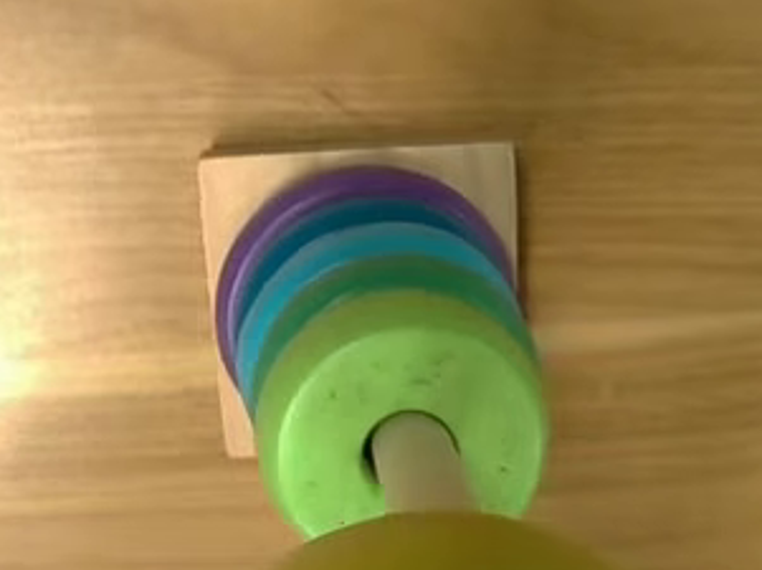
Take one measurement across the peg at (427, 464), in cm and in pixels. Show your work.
Physical size ≈ 1.4 cm
Edge pixels: (379, 478), (459, 455)
Size in pixels = √((459 - 379)² + (478 - 455)²) = 83 px
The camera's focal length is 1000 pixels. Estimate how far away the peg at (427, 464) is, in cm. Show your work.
Depth = focal length · physical size / size in pixels = 1000 · 1.4 / 83 = 16.9 cm
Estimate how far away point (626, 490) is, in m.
0.321
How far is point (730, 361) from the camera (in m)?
0.313
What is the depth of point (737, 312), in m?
0.309
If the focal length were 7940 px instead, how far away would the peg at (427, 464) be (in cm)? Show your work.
Depth = focal length · physical size / size in pixels = 7940 · 1.4 / 83 = 133.9 cm
